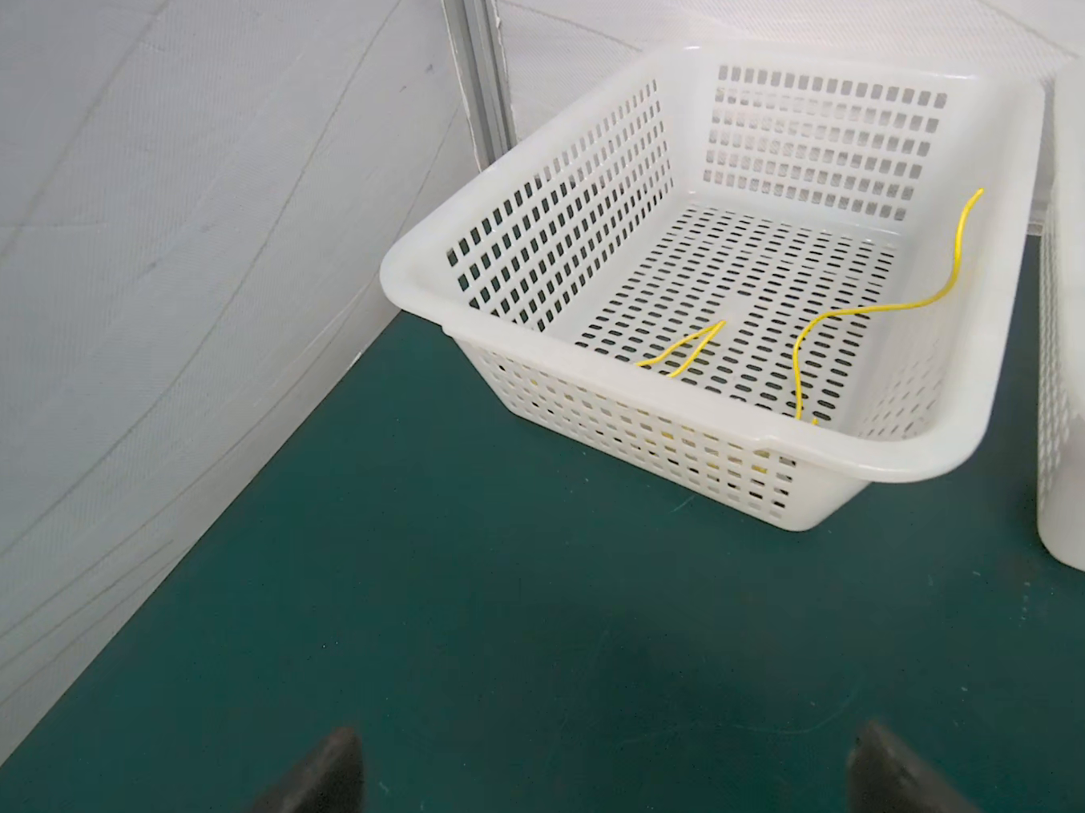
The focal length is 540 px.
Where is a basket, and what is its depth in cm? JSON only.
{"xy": [753, 184], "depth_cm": 43.6}
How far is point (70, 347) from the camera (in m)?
0.249
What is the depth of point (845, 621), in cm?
24.2
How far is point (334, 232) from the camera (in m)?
0.378
